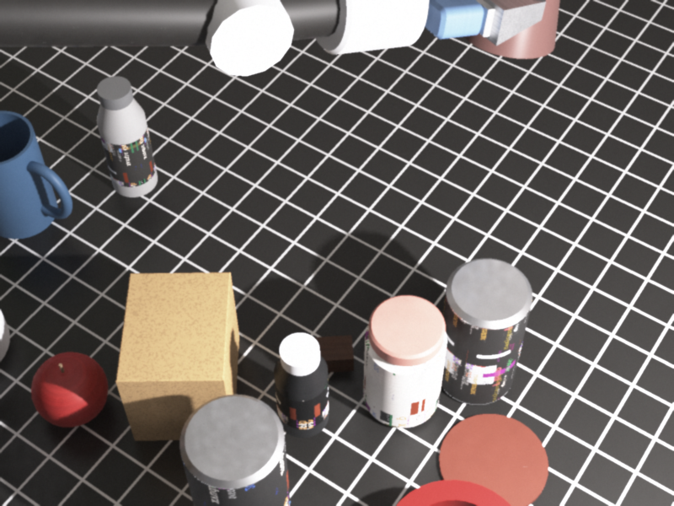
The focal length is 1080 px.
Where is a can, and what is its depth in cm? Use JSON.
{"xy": [484, 329], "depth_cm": 80.8}
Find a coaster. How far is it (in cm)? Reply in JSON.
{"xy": [496, 457], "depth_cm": 86.7}
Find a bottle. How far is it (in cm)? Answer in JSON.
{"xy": [125, 138], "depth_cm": 97.7}
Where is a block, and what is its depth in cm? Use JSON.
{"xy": [337, 352], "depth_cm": 91.0}
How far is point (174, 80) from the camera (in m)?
1.139
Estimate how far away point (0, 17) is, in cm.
67.2
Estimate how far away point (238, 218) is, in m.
1.025
